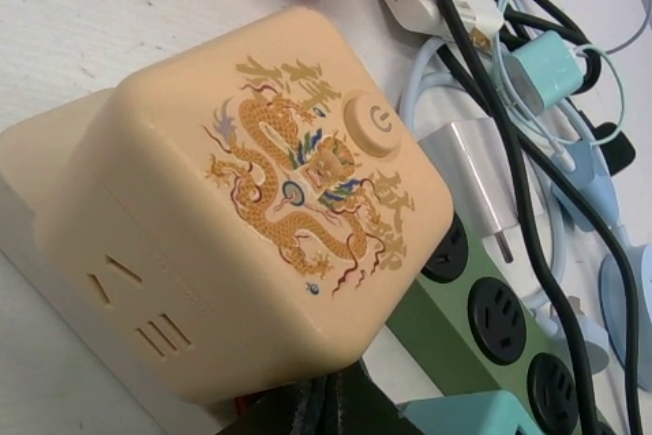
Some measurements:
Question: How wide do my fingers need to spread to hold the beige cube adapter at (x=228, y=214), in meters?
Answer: 0.054m

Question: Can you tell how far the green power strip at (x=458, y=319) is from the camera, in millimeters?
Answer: 205mm

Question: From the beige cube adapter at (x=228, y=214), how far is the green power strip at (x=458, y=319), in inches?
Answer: 5.6in

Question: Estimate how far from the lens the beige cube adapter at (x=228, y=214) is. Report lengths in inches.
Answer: 3.1in

